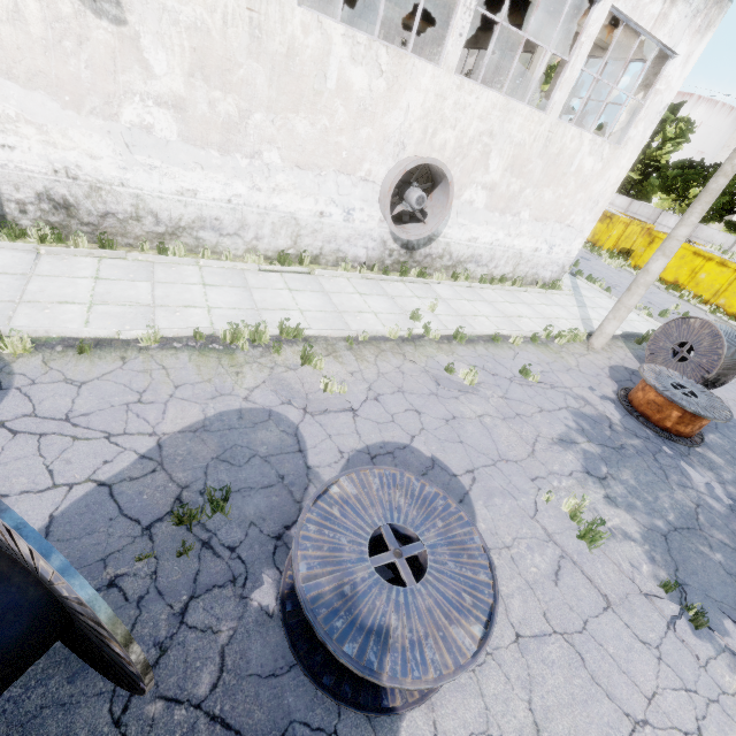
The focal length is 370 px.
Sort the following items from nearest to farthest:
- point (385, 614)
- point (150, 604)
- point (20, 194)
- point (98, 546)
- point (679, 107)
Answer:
point (385, 614) < point (150, 604) < point (98, 546) < point (20, 194) < point (679, 107)

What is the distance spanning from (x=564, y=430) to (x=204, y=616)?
23.5 ft

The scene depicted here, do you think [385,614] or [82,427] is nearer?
[385,614]

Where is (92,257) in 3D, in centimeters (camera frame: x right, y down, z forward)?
(-603, -243, 806)

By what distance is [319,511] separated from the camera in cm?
378

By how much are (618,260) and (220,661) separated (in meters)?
30.4

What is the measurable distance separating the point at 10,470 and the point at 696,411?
39.3 feet

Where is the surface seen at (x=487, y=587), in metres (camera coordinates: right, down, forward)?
(1.18, 2.17, 3.64)

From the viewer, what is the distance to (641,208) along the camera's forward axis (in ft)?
105

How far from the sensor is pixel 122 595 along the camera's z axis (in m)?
3.51

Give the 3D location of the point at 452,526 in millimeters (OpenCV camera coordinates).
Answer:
(936, 1751, 4074)

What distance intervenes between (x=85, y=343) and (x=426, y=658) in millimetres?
6485

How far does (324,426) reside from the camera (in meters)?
5.97

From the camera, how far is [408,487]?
14.3 ft

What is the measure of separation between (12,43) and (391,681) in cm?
1063

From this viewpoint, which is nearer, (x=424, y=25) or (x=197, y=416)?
(x=197, y=416)

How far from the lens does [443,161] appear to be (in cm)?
1066

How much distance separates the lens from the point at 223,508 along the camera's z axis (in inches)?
168

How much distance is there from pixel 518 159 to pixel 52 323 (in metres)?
12.8

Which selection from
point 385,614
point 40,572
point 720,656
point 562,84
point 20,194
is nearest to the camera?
point 40,572

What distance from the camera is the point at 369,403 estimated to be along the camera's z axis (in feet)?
22.1

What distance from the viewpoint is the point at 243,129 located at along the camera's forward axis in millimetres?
8281

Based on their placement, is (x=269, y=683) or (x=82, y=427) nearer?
(x=269, y=683)
